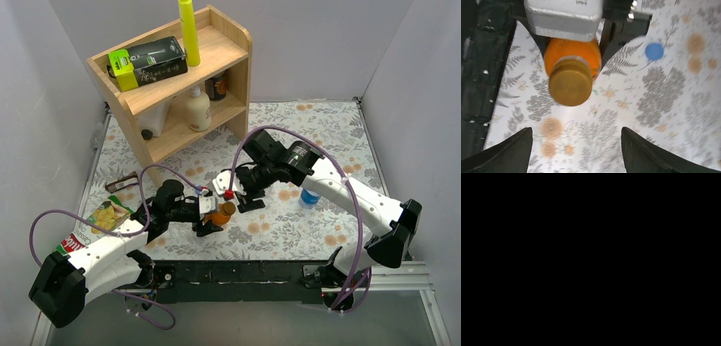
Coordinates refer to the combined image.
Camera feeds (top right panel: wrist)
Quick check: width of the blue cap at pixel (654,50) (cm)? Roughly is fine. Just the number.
4
